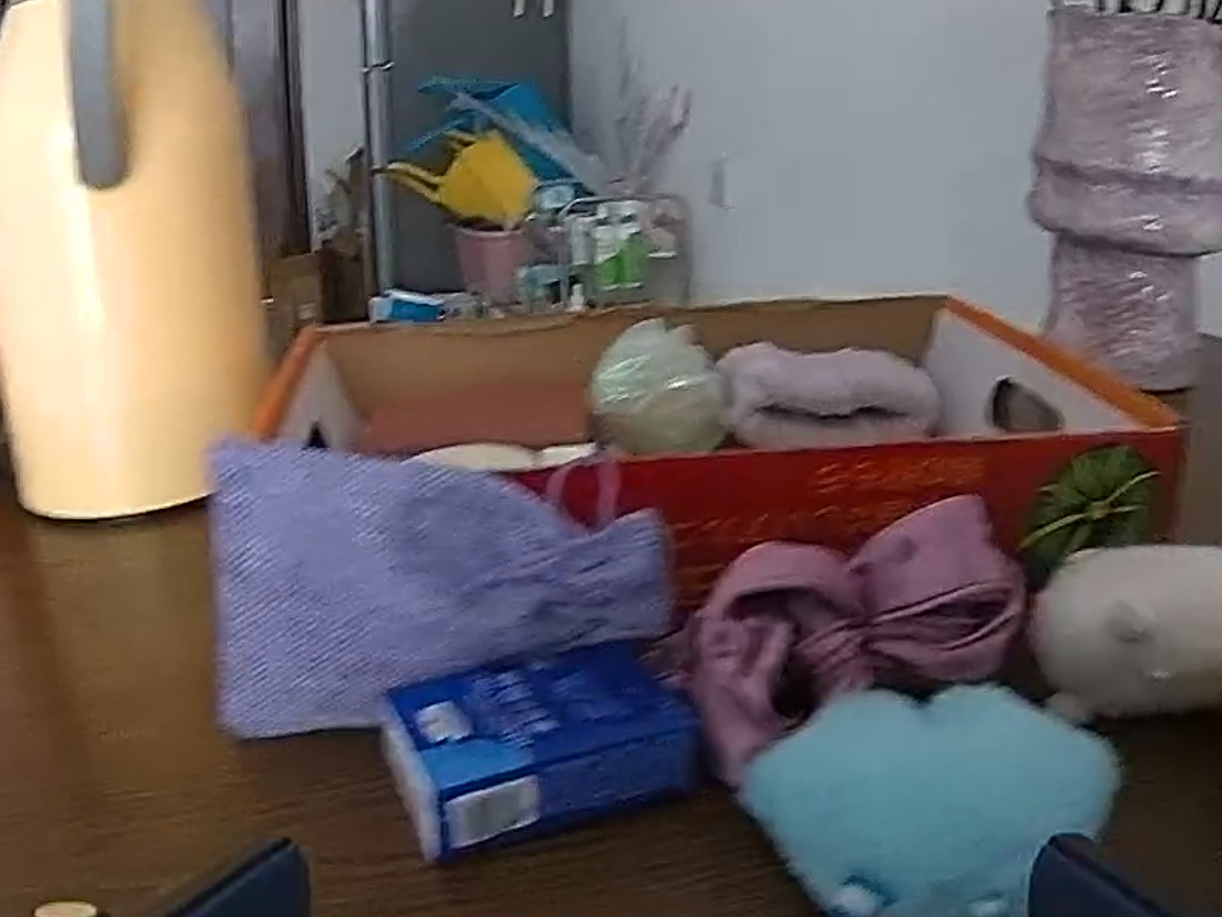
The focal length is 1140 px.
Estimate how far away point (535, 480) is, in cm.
33.6
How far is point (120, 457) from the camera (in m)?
0.48
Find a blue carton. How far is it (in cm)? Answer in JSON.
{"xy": [541, 744], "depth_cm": 28.5}
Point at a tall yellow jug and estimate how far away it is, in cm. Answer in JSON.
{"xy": [111, 155], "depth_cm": 41.2}
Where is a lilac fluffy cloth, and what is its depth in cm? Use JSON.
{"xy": [776, 395], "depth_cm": 52.8}
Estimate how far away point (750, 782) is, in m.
0.28
